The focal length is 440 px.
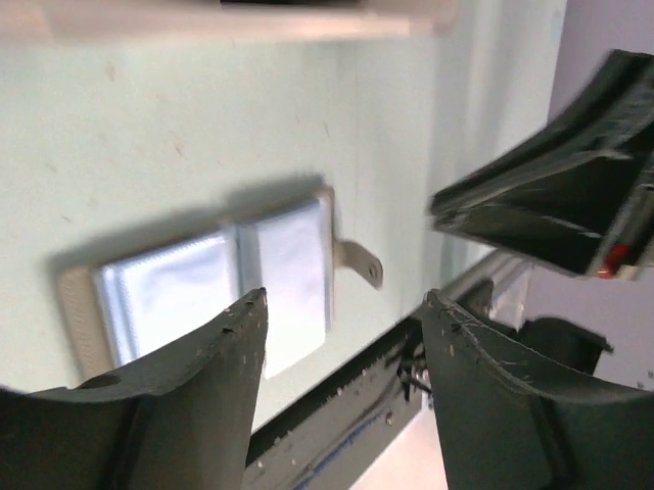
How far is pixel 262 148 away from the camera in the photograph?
23.4cm

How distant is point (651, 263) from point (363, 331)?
0.699 ft

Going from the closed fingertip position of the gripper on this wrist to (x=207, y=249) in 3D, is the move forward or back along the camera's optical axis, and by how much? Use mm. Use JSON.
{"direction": "forward", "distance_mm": 63}

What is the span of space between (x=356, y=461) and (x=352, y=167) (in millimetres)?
271

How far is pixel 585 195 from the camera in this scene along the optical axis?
199 millimetres

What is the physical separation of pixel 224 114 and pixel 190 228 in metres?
0.06

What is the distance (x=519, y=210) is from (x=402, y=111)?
0.15m

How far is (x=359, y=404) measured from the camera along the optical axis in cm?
37.8

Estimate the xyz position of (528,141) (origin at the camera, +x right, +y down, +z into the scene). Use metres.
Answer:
(0.103, -0.053, 0.219)

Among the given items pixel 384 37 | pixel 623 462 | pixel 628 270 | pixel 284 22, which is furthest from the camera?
pixel 384 37

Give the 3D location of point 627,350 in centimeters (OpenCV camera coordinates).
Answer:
(47.5, 16.7, 66.4)

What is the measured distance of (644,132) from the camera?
0.17 metres

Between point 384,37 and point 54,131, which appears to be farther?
point 384,37

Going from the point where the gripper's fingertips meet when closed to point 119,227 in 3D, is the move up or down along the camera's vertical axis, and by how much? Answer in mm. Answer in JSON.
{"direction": "up", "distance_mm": 27}

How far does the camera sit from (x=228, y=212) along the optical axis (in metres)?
0.23

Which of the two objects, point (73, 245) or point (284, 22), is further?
point (73, 245)

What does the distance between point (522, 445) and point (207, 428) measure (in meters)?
0.06

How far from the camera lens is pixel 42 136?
15.9 cm

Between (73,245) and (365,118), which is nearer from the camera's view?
(73,245)

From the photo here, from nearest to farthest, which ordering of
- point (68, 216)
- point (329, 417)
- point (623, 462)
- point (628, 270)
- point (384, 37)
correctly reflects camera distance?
point (623, 462), point (68, 216), point (628, 270), point (384, 37), point (329, 417)

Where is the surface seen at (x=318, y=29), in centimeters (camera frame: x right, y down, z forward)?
(-0.3, -8.0, 16.2)

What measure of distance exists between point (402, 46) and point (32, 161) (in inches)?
9.46

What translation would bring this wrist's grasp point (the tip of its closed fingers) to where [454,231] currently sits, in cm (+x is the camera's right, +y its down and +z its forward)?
(5.8, -2.6, 6.9)

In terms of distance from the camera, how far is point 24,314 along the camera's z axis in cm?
16.9

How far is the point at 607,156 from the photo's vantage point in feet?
0.61

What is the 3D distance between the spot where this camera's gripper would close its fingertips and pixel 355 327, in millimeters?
204

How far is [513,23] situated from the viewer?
0.44 meters
